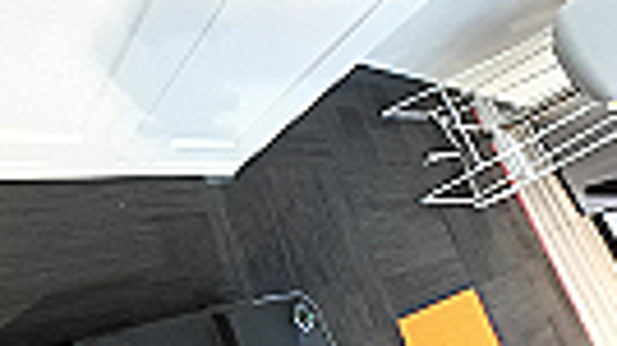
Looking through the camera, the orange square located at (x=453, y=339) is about 1585 mm away.
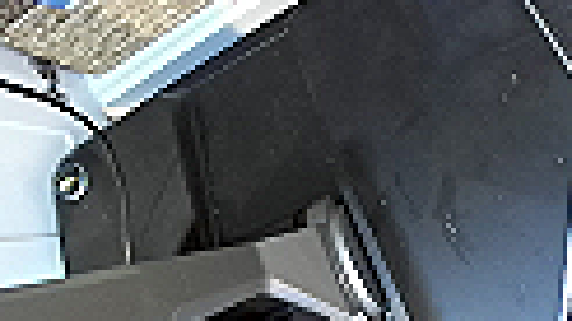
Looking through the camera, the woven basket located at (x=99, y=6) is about 677 mm away.
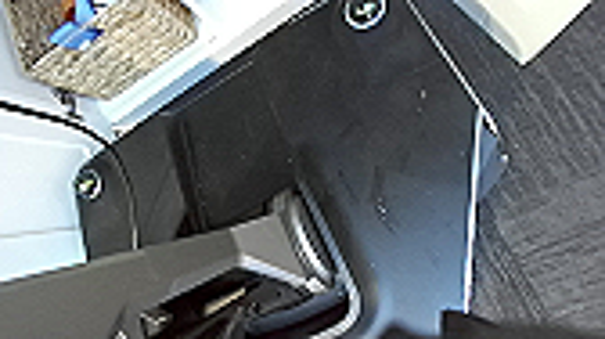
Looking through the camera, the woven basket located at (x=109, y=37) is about 620 mm away.
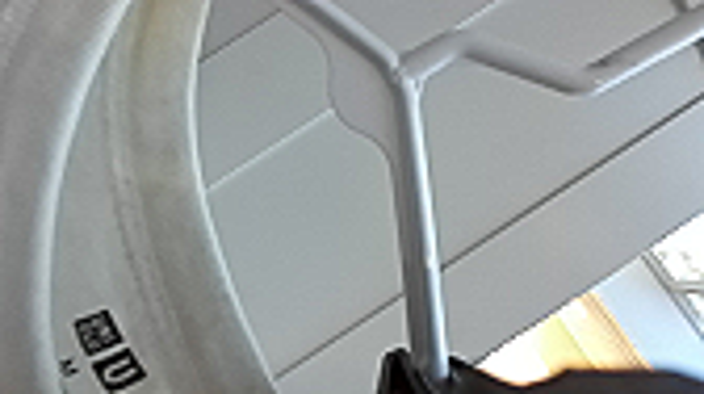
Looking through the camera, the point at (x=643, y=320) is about 2513 mm away.
